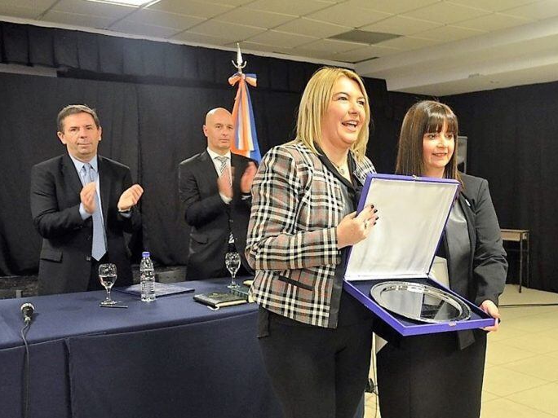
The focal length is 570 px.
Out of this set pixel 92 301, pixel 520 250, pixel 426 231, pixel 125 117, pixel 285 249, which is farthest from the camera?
pixel 520 250

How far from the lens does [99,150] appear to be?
5.44 meters

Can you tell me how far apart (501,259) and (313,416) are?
2.26ft

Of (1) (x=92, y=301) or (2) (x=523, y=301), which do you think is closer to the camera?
(1) (x=92, y=301)

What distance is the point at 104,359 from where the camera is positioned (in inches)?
77.8

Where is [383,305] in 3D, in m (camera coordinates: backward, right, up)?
(-1.34, 0.25, -0.23)

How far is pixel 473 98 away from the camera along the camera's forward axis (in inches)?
297

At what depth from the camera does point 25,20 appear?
16.1 feet

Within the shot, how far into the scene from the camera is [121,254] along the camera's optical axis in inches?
116

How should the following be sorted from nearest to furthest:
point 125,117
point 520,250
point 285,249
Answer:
point 285,249, point 125,117, point 520,250

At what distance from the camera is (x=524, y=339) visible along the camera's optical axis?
466 centimetres

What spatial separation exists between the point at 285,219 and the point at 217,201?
71.1 inches

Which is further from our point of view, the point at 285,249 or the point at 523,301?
the point at 523,301

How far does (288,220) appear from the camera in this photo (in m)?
1.36

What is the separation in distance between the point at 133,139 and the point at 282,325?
4605 mm

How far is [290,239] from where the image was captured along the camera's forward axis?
1321 mm

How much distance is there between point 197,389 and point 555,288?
5711 millimetres

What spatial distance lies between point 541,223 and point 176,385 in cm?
590

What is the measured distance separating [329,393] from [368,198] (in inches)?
19.4

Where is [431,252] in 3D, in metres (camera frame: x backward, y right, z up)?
(-1.56, 0.42, -0.12)

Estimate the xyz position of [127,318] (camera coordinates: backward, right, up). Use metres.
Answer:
(-2.10, -0.56, -0.40)

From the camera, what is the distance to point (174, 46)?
5661 millimetres

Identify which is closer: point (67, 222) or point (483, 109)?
point (67, 222)
